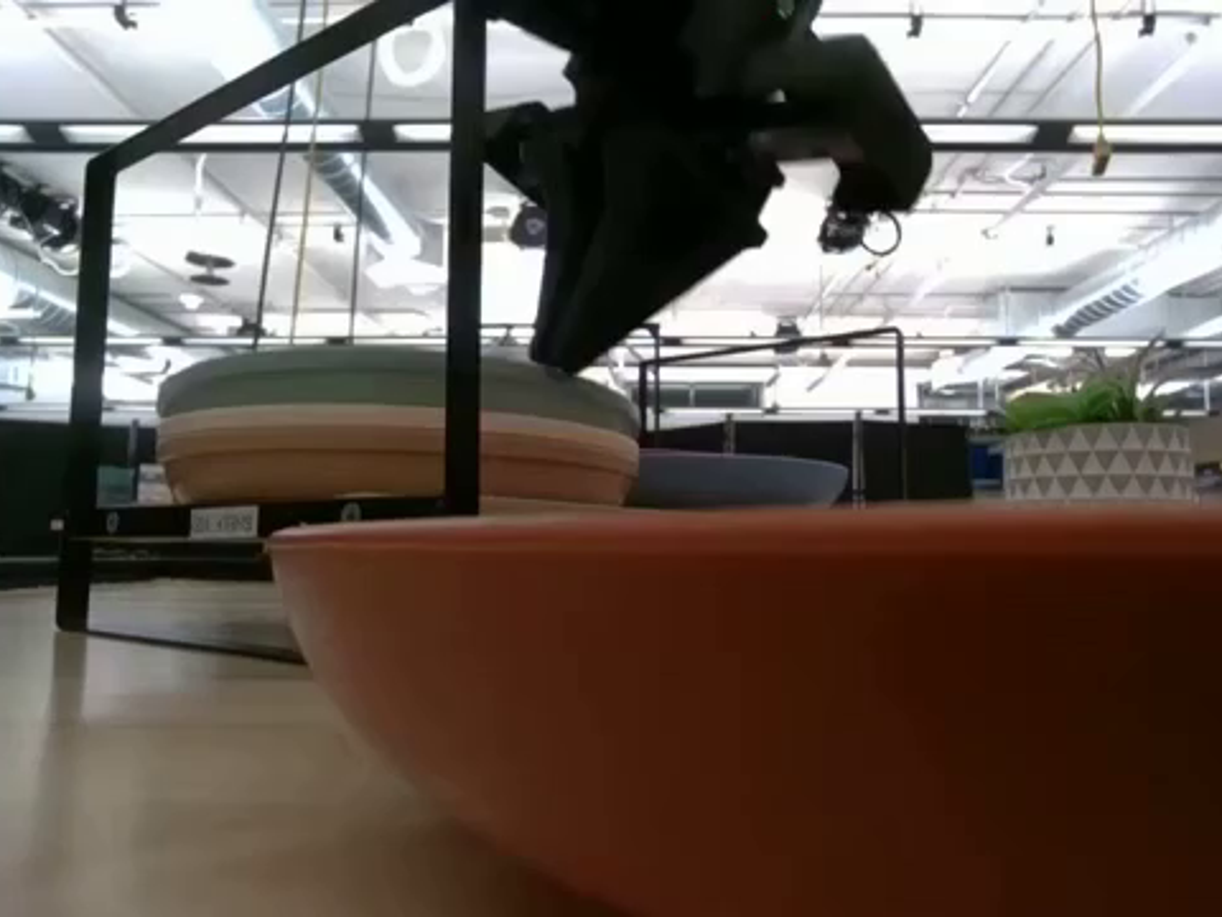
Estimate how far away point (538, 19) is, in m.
0.262
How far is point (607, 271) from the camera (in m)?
0.261
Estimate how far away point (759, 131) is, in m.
0.249
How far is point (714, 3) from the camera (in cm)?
25.2
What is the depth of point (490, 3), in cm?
25.7
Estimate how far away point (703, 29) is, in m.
0.251
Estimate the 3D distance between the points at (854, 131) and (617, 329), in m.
0.096
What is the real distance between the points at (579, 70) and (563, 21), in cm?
2.4
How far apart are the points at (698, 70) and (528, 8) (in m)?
0.056
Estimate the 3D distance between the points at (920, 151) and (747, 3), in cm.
8.4
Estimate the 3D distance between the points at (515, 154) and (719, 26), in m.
0.118
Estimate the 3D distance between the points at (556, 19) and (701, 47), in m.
0.047
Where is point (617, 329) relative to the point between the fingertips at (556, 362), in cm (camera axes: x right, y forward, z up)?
2.0, -0.4, 1.0
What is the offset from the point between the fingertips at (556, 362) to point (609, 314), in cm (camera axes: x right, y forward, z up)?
1.8, -0.8, 1.5
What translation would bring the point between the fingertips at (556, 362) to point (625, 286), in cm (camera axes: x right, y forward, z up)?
2.3, -1.0, 2.3
